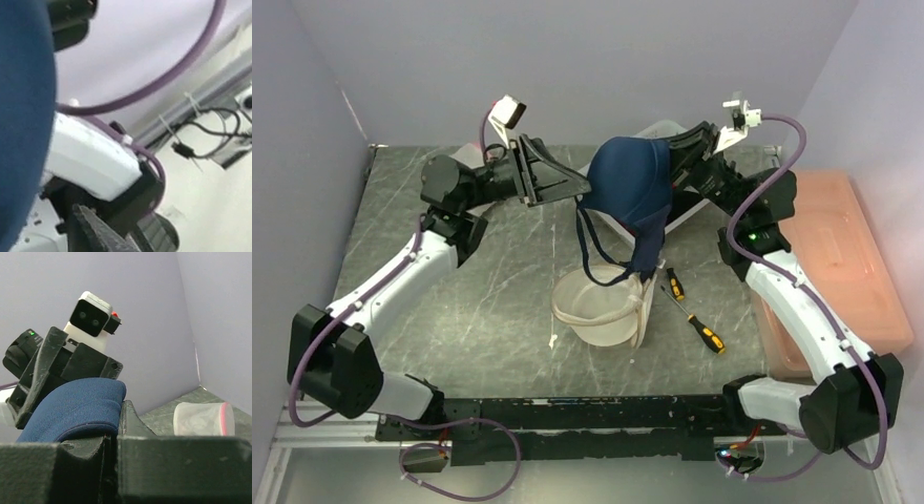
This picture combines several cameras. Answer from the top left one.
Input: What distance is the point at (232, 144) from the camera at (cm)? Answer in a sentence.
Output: The z-distance from the camera to the point at (232, 144) is 78.3 cm.
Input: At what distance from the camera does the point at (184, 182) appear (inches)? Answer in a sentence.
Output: Relative to the camera, the point at (184, 182) sits at a depth of 51.5 in.
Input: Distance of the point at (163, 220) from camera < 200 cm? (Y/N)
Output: Y
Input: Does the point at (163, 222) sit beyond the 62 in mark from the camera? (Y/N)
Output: N
